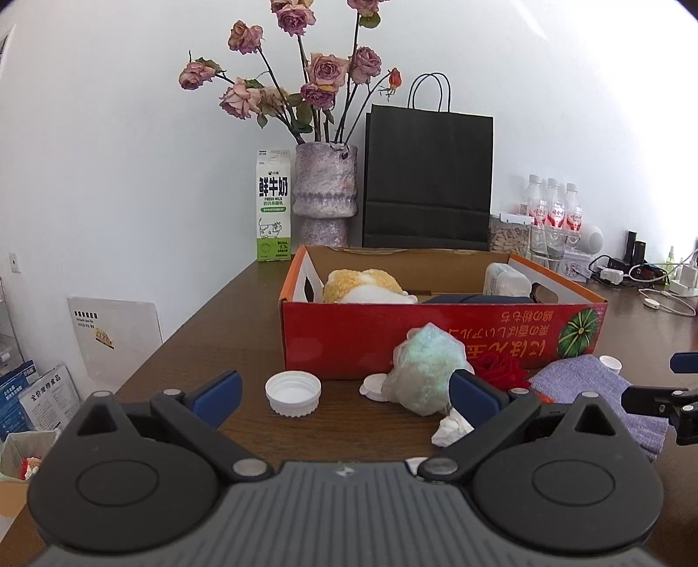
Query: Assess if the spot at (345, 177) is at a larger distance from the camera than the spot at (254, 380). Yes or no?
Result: Yes
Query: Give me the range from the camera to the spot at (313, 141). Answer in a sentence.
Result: Its depth is about 57.1 centimeters.
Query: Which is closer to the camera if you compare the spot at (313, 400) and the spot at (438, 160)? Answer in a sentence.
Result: Pretty sure it's the spot at (313, 400).
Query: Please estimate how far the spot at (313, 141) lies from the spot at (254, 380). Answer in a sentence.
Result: My estimate is 47.3 centimeters.
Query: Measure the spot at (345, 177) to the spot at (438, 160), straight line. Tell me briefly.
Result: 18.6 centimeters
